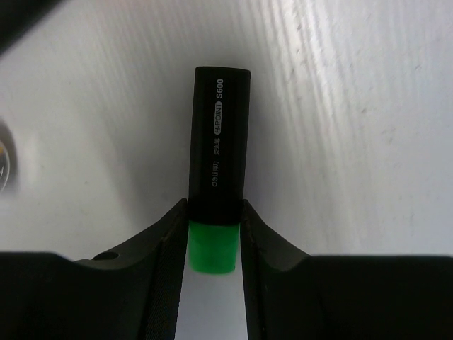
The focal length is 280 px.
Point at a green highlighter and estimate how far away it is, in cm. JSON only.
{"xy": [222, 88], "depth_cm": 11.8}
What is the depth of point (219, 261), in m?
0.14
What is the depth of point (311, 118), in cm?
13.0
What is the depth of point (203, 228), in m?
0.14
